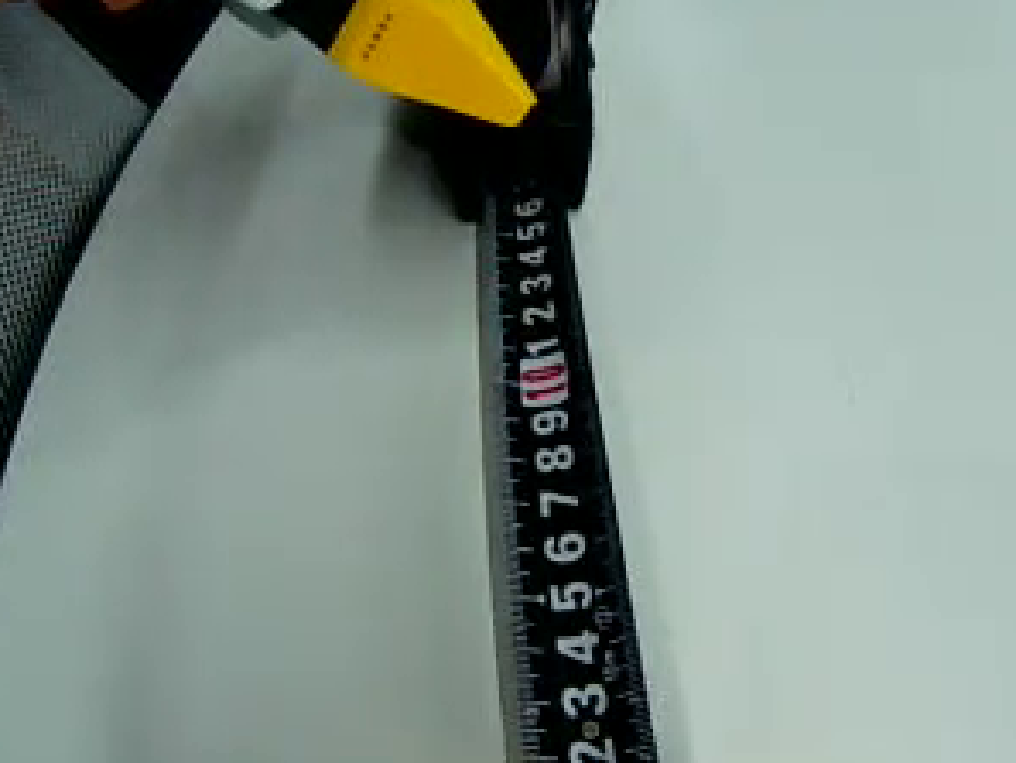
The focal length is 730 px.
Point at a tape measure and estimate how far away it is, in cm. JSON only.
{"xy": [569, 641], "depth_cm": 12.5}
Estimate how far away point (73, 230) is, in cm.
23.3
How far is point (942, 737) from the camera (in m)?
0.129
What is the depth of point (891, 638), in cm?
13.9
